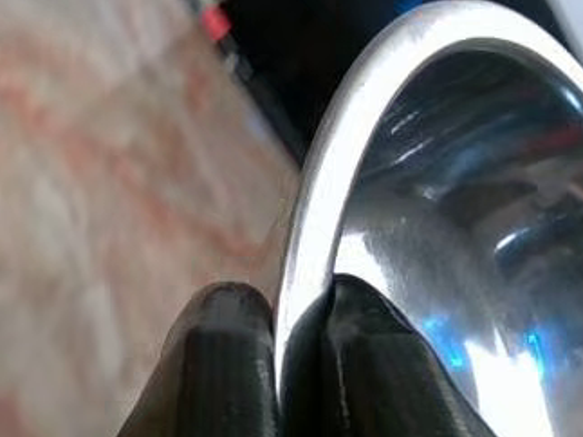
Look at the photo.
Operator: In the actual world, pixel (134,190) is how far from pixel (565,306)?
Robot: 32.4 centimeters
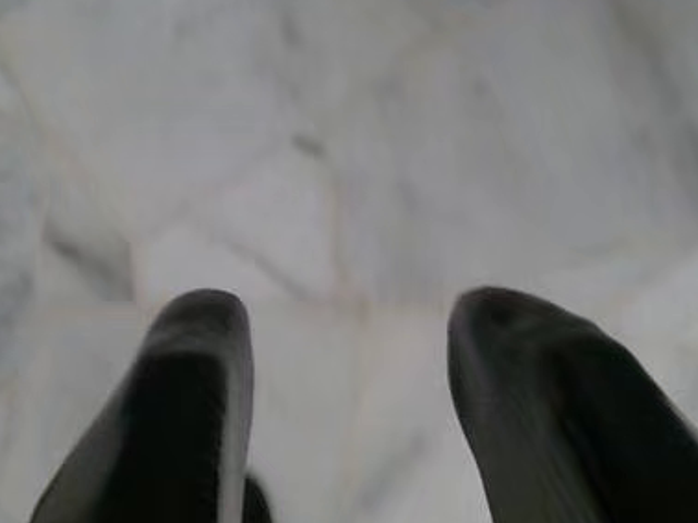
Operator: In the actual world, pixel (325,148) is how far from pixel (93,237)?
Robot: 25.0 centimeters
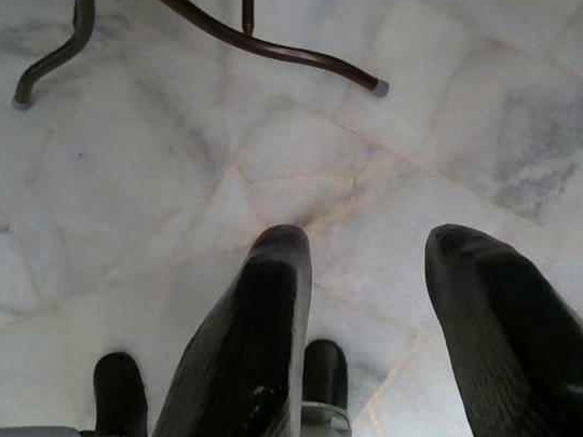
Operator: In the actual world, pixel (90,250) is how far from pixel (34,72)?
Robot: 30.1 centimeters
